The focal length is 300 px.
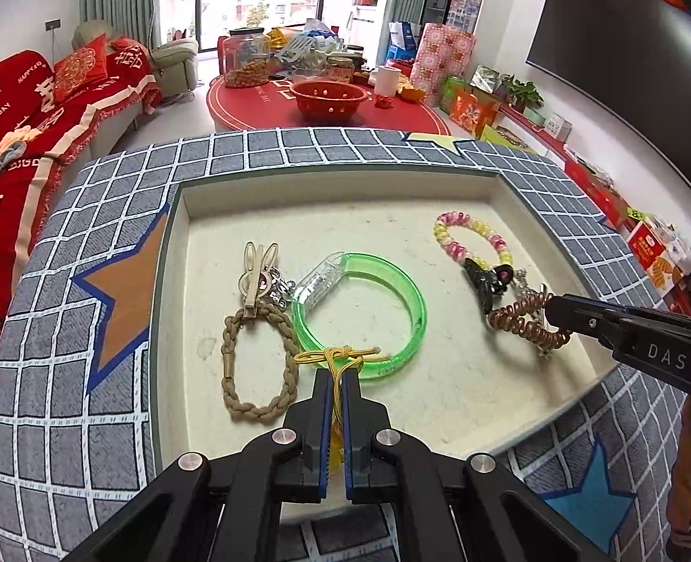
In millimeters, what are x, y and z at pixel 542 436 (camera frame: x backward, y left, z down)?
(-140, -124, 94)

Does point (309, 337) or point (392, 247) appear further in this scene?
point (392, 247)

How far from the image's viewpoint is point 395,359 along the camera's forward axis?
151mm

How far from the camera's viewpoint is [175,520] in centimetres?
3.8

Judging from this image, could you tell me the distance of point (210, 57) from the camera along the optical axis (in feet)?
9.77

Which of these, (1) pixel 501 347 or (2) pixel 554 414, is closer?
(2) pixel 554 414

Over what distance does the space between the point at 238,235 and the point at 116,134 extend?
1.60 meters

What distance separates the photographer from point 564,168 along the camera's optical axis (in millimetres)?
1261

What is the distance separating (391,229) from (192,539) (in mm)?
222

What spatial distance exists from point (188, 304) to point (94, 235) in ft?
0.45

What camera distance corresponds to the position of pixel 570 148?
4.766ft

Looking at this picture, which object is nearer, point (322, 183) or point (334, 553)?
point (334, 553)

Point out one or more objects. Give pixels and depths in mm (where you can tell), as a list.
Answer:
- shallow cream tray (172, 307): 149 mm
- beige clip (256, 273): 170 mm
- yellow knotted cord (336, 357)
- braided tan bracelet (256, 361)
- pink-yellow bead bracelet (472, 235)
- green bangle (363, 316)

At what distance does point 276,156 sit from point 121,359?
239 mm

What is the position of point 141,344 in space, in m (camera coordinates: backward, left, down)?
(-0.146, 0.120, 0.036)

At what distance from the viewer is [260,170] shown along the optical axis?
20.5 centimetres

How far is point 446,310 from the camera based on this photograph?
18.7 cm

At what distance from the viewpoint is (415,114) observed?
0.77 meters
